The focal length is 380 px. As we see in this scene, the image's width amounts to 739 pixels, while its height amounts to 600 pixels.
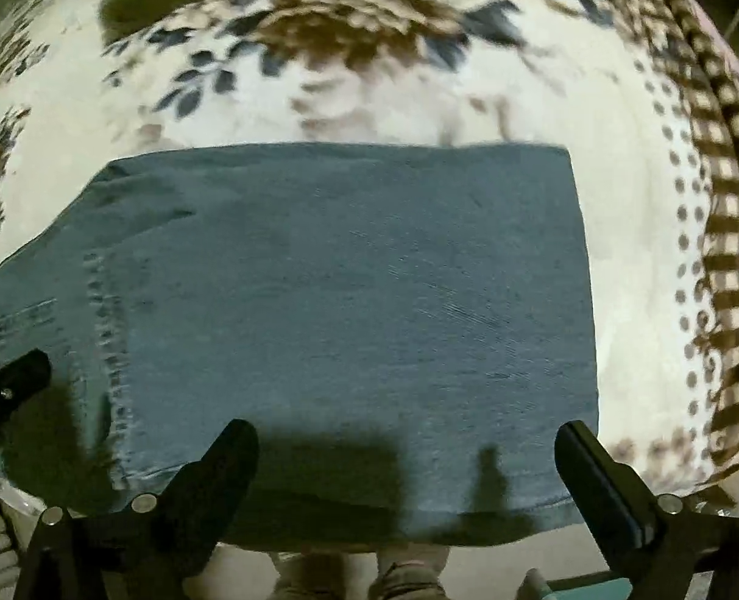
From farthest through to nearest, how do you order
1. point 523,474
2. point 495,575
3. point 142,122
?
point 495,575 > point 142,122 > point 523,474

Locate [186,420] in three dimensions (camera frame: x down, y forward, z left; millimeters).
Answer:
(73, 204, 117)

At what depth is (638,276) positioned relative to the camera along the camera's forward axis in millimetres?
213

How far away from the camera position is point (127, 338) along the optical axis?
8.36 inches

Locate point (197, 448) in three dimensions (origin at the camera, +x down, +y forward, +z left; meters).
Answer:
(0.091, 0.202, 0.111)

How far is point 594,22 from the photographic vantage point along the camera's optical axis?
22.6cm

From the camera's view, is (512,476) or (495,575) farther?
(495,575)

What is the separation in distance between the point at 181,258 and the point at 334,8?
0.240 m

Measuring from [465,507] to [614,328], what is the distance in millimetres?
154

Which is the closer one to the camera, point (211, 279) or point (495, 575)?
point (211, 279)

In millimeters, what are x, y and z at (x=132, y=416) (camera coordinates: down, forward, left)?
(76, 207, 165)

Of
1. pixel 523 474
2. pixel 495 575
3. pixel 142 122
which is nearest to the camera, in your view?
pixel 523 474

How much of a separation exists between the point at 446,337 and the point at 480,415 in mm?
47

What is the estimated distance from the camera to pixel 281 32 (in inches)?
9.67

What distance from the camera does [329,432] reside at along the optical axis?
0.637 feet

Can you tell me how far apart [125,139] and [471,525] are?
388 millimetres

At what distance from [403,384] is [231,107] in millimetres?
230

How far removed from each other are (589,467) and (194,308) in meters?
0.216

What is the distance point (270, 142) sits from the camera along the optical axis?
229 millimetres

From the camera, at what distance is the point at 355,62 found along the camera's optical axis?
0.233 metres

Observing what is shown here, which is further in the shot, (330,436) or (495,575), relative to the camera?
(495,575)

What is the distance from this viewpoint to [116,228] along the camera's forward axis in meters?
0.221

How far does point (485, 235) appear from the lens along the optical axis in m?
0.198
